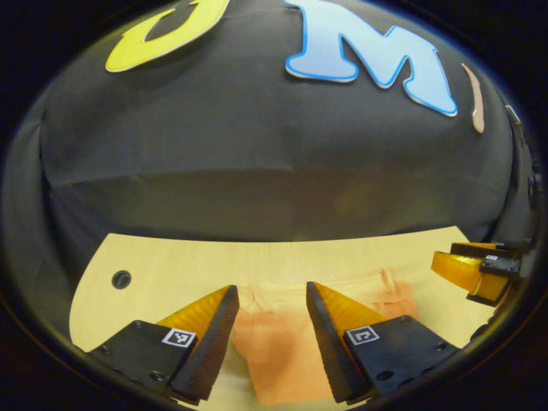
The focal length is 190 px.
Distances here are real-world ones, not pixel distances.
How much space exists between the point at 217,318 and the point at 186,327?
0.023m

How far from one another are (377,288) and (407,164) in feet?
1.010

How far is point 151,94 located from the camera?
0.760 feet

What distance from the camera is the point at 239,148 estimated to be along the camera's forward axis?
30.5cm

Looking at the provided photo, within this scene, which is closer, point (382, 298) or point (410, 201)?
point (382, 298)

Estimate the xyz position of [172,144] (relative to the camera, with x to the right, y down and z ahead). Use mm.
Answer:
(-192, -133, 293)

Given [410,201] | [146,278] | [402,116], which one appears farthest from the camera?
[410,201]

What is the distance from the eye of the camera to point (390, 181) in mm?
338

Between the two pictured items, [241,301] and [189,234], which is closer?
[241,301]

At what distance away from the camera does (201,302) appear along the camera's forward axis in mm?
110

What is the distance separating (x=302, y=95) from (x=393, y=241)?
45.7 centimetres

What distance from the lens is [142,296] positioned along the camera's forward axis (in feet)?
0.843

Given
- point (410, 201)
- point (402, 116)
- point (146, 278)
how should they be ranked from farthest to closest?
point (410, 201)
point (146, 278)
point (402, 116)

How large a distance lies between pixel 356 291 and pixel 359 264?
0.274ft

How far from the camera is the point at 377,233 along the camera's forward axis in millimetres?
434

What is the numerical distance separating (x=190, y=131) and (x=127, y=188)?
23.3cm

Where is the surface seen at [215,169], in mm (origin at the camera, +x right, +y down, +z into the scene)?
(-109, -77, 323)

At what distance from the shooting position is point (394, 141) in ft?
0.943

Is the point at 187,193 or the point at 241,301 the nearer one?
the point at 241,301

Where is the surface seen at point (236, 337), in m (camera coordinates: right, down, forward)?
(-0.062, 0.246, 0.222)

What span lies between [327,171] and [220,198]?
22.0 cm

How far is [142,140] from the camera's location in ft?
0.922

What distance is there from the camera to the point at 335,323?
0.279 feet
